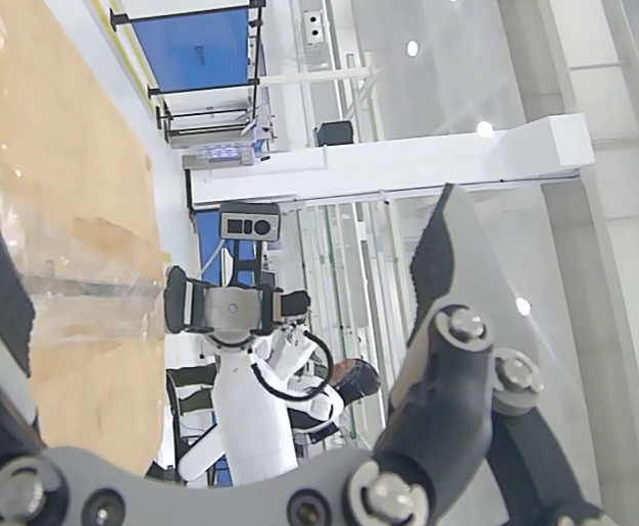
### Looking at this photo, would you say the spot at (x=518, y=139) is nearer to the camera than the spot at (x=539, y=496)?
no

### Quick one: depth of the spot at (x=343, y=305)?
8.02 metres

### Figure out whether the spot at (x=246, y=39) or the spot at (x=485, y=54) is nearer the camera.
the spot at (x=246, y=39)

